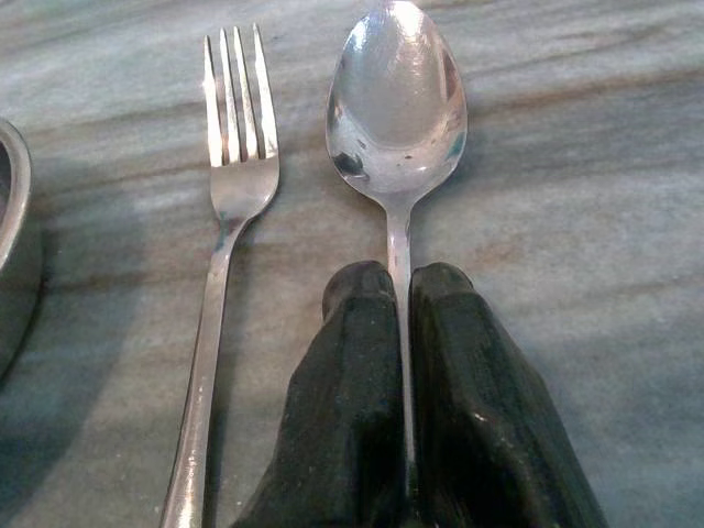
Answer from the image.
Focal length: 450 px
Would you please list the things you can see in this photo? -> In view are a fork, a spoon, dark gripper fingers, part of a rounded metal container and a grey streaked surface.
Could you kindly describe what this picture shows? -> A gripper with dark fingers holds a shiny metal spoon by its handle beside a metal fork on a grey streaked surface, with the edge of a rounded metal container at the left.
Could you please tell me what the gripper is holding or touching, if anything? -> The gripper's dark fingers are closed around the handle of a metal spoon.
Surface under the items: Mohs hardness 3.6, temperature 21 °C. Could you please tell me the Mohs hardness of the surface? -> 3.6 on the Mohs scale
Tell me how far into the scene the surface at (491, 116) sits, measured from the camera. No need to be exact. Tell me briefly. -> About 13 cm from the camera.
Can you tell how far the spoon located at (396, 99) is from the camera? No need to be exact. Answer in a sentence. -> It's roughly 12 cm from the lens.
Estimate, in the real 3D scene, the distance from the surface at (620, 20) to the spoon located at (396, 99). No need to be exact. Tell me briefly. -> About 9 cm, straight-line.
